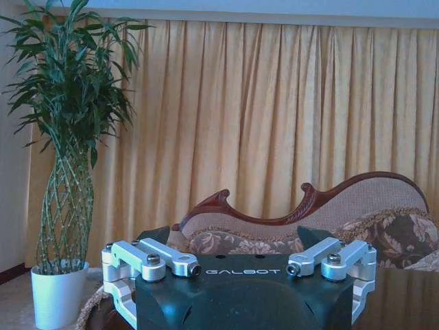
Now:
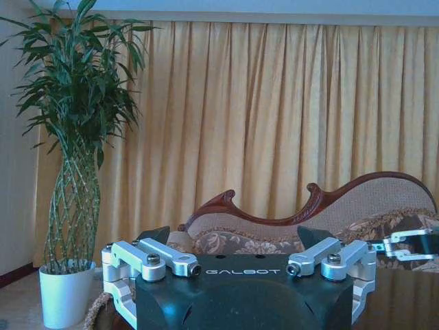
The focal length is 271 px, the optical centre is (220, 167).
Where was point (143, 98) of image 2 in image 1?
[138, 97]
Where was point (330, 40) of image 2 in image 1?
[324, 41]
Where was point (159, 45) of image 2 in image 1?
[154, 43]
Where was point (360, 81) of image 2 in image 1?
[354, 82]
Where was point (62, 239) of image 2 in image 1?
[54, 239]
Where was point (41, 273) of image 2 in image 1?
[33, 274]
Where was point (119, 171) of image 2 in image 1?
[113, 170]
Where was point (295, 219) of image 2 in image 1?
[289, 219]
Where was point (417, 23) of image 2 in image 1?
[411, 25]
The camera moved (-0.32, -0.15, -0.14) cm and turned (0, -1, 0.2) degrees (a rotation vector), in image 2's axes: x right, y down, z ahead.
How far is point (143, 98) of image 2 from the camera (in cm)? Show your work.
Match in image 1: (138, 97)
Lens distortion: small
Without the rotation = (138, 97) rotated by (0, 1, -0.2) degrees = (143, 98)
Shift in x = 143 - 143 = 0 px, too small to triangulate
Estimated depth ≈ 244.6 cm
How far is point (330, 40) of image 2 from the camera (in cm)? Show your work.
Match in image 1: (324, 41)
Lens distortion: small
Without the rotation = (324, 41) rotated by (0, 1, -0.2) degrees = (329, 40)
Shift in x = 329 - 330 = -1 px, too small to triangulate
Estimated depth ≈ 238.3 cm
